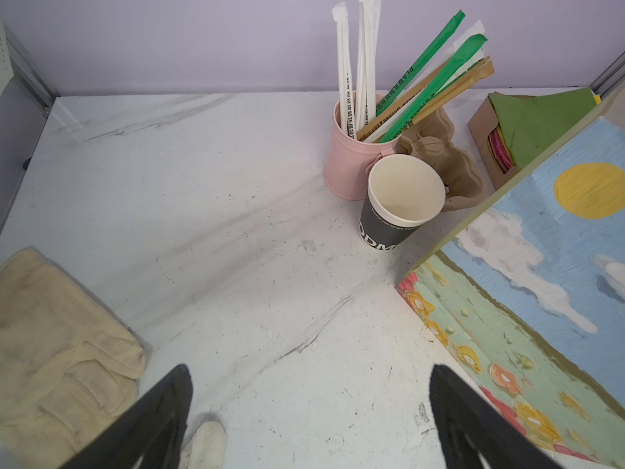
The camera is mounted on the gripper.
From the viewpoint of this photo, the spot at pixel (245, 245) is 37.2 centimeters away.
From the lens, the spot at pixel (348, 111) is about 35.4 centimeters away.
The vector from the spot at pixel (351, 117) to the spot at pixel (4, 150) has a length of 51.8 centimeters.
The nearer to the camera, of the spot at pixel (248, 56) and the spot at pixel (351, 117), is the spot at pixel (351, 117).
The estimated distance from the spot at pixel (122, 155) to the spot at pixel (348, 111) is 36.0 centimeters.
